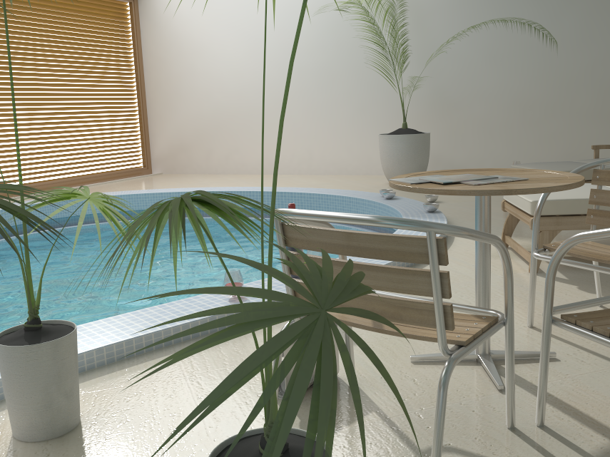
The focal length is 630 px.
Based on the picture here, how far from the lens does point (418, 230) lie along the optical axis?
5.01 feet

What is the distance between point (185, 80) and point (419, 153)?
178 inches

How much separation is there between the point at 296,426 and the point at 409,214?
353cm

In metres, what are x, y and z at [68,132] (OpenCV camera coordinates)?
(-3.62, -1.48, 9.70)

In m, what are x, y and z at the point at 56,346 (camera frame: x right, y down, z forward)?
(-0.77, 0.37, 1.98)

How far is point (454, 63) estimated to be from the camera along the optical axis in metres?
8.53

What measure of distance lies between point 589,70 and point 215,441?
749cm

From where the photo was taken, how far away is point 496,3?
8.16 metres

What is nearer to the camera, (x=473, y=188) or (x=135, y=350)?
(x=473, y=188)

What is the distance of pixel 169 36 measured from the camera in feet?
34.2

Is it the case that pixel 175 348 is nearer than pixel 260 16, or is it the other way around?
pixel 175 348

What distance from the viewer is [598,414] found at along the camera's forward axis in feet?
6.64

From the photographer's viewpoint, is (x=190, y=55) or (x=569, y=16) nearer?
(x=569, y=16)

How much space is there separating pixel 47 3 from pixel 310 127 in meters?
4.26

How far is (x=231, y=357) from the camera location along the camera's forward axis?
2632 millimetres

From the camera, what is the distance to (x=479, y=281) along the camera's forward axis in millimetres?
2407

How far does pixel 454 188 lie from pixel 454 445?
0.80 metres

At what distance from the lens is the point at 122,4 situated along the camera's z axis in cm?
1054

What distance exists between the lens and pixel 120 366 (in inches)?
102

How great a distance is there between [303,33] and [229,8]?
1.36m

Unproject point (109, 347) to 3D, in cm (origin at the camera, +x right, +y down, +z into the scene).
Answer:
(-80, 49, 262)

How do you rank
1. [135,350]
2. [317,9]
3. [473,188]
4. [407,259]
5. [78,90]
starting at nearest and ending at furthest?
[407,259], [473,188], [135,350], [317,9], [78,90]

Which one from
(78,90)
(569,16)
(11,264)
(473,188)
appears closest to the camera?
(473,188)
